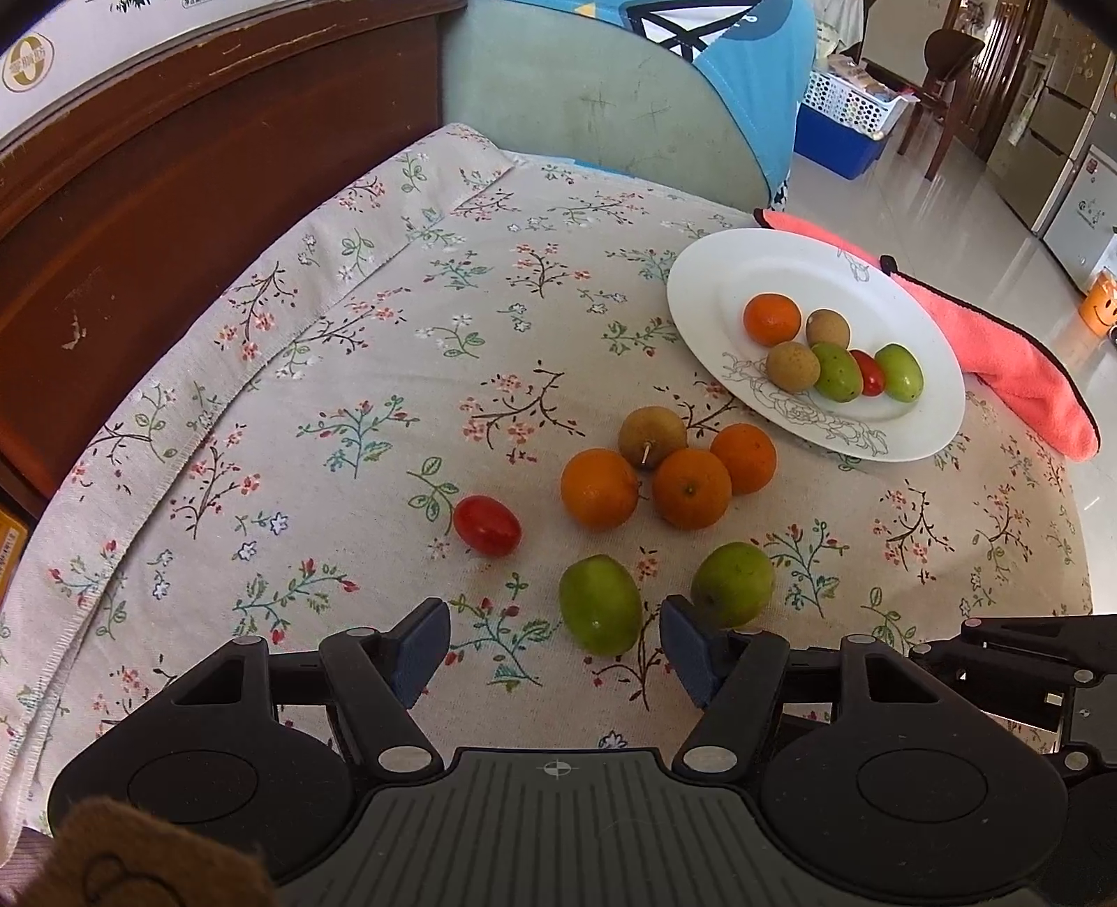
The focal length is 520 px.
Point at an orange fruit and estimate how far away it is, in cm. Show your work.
Location: (599, 486)
Edges: (600, 448), (600, 530)
Span in the image = 530 − 448 = 82 px
True span ≈ 3.2 cm
Distance = focal length × true span / span in the image = 520 × 3.2 / 82 = 20.3 cm
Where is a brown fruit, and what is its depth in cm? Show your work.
Location: (653, 432)
Edges: (633, 411), (665, 457)
Span in the image = √((665 − 633)² + (457 − 411)²) = 56 px
True span ≈ 2.4 cm
Distance = focal length × true span / span in the image = 520 × 2.4 / 56 = 22.3 cm
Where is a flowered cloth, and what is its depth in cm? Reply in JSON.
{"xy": [463, 322], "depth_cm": 27.4}
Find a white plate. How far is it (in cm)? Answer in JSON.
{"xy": [719, 272], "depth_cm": 31.4}
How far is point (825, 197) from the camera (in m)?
1.24
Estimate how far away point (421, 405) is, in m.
0.24
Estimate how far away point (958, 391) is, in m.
0.26
